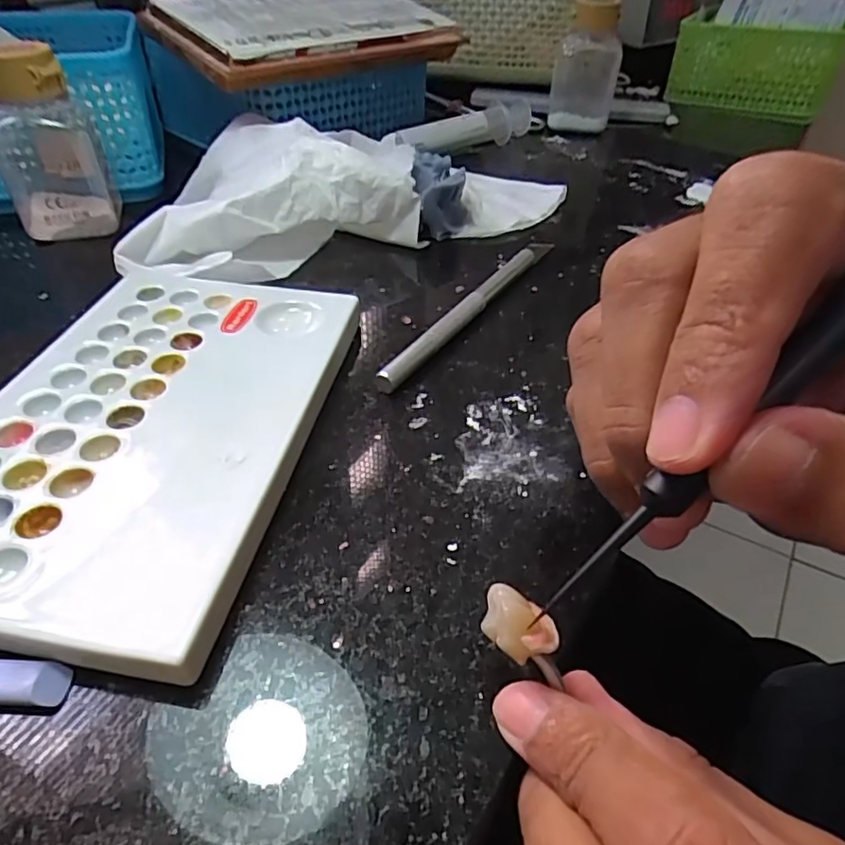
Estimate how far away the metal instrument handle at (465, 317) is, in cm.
23.6
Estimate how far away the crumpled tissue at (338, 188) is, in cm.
28.1
